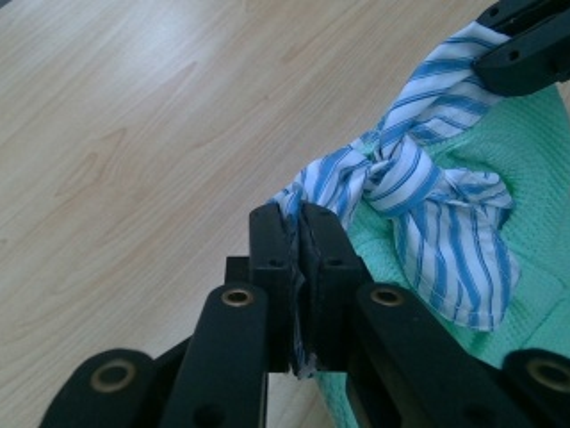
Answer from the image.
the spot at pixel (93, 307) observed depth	19.6 cm
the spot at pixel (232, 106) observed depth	25.5 cm
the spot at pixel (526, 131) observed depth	15.2 cm
